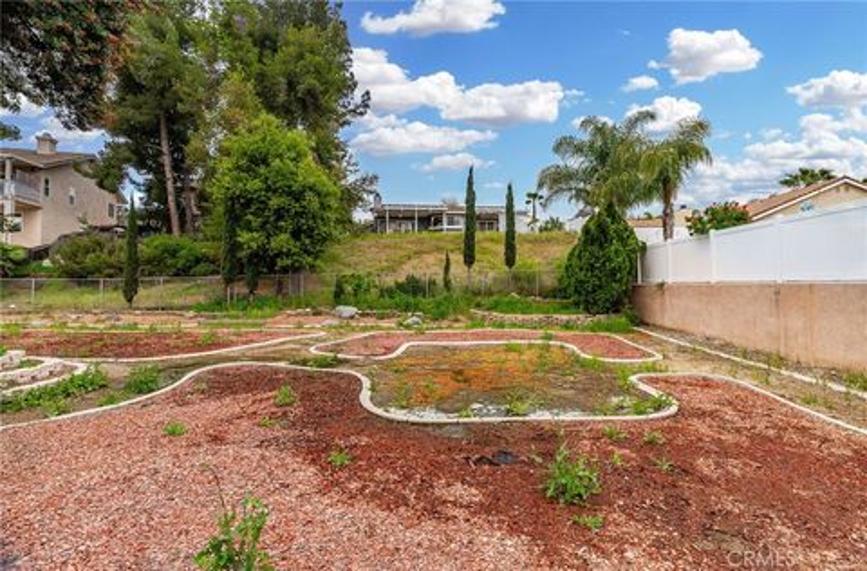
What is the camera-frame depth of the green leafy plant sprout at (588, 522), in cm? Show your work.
Edges: (572, 518), (604, 524)
True size parallel to the image plane: about 20.0 cm
Size in pixels = sqrt((604 - 572)^2 + (524 - 518)^2) = 33 px
Focal length: about 540 px
Depth = focal length * true size / size in pixels = 540 * 20.0 / 33 = 327.3 cm
